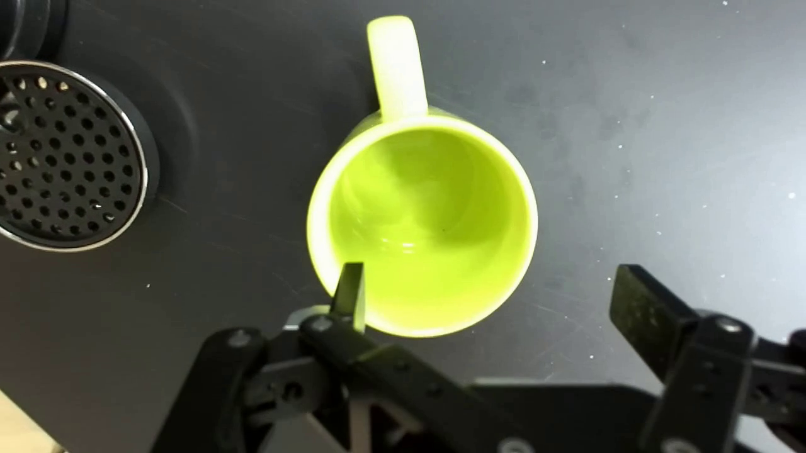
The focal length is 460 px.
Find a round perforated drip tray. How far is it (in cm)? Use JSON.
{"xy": [69, 156], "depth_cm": 22.4}
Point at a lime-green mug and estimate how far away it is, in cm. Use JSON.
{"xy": [418, 208], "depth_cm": 25.6}
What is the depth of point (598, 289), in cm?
29.0
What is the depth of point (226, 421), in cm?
8.3
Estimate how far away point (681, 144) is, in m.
0.261
